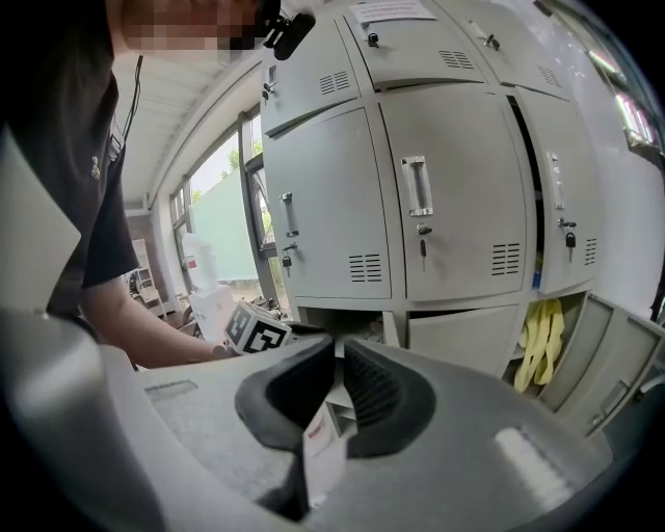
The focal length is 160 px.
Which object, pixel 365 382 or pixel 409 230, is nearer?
pixel 365 382

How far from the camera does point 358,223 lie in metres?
0.32

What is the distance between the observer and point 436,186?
0.24 metres

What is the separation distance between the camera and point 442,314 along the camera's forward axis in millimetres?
295

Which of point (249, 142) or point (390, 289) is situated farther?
point (249, 142)

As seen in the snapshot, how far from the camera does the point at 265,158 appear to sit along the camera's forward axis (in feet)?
1.21

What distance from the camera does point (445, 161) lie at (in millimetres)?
221

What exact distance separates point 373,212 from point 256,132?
180.7 centimetres

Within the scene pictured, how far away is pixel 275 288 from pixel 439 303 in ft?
4.96

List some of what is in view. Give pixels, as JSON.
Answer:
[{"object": "thin white box", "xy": [324, 442]}]

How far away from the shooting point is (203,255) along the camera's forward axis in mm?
1030

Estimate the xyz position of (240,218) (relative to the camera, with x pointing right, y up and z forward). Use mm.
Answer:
(-1017, 455, 1487)

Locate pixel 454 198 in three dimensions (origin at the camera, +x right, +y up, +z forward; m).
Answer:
(0.212, 0.112, 0.232)

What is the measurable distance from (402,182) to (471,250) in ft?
0.60

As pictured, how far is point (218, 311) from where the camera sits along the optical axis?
1087 mm

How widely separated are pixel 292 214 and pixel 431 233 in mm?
312

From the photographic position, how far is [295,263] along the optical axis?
15.82 inches
